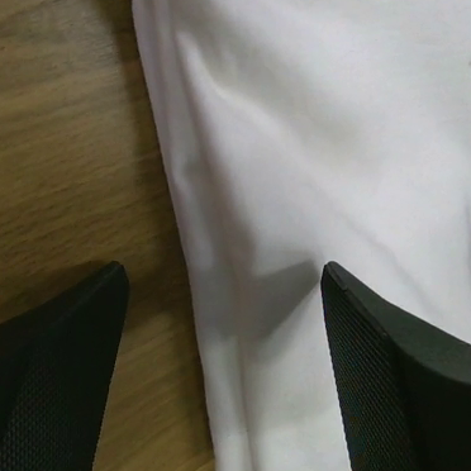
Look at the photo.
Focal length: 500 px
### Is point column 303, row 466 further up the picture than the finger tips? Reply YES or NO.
NO

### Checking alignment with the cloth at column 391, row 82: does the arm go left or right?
Right

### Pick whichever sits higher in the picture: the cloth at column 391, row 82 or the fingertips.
The cloth at column 391, row 82

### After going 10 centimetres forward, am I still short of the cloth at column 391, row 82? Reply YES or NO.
NO

